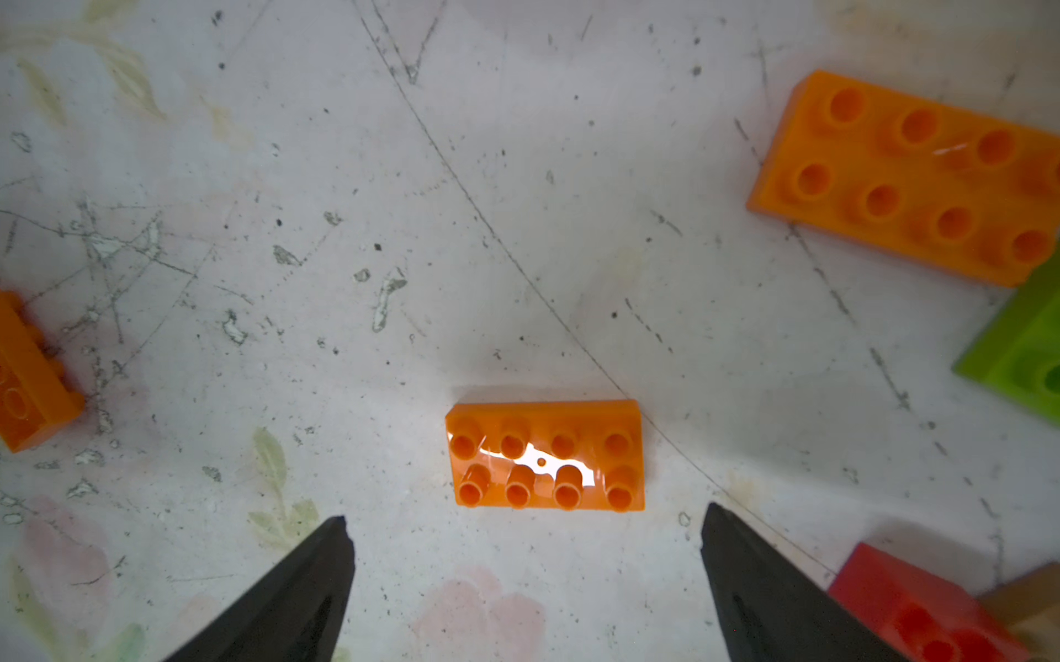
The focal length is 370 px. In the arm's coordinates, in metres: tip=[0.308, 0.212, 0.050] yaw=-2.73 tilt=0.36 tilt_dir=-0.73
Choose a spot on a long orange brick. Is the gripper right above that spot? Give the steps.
Long orange brick: at (546, 455)
Going straight down, the gripper lands at: (540, 479)
Offset right in the image: about 0.002 m
Offset up in the image: about 0.007 m
Image right, in the arm's axes = (cos(yaw), sin(yaw)) = (cos(-2.73), sin(-2.73)) = (-0.916, -0.400)
Image up, in the arm's axes = (-sin(yaw), cos(yaw)) = (0.400, -0.916)
Move = offset right * image right + offset up * image up = 0.002 * (-0.916, -0.400) + 0.007 * (0.400, -0.916) = (0.001, -0.007) m
New position = tip + move = (0.308, 0.212) + (0.001, -0.007) = (0.309, 0.205) m
Distance to move = sqrt(0.001^2 + (-0.007)^2) = 0.007 m
Lined up (within 0.02 m)? 0.007 < 0.02, so yes
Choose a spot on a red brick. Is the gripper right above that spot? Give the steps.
Red brick: at (911, 607)
Going straight down, the gripper lands at: (540, 479)
Offset right in the image: about 0.102 m
Offset up in the image: about -0.022 m
Image right, in the arm's axes = (cos(yaw), sin(yaw)) = (cos(-2.73), sin(-2.73)) = (-0.916, -0.400)
Image up, in the arm's axes = (-sin(yaw), cos(yaw)) = (0.400, -0.916)
Move = offset right * image right + offset up * image up = 0.102 * (-0.916, -0.400) + (-0.022) * (0.400, -0.916) = (-0.102, -0.021) m
New position = tip + move = (0.308, 0.212) + (-0.102, -0.021) = (0.206, 0.191) m
Distance to move = sqrt((-0.102)^2 + (-0.021)^2) = 0.104 m
Lined up (within 0.02 m)? 0.104 >= 0.02, so no
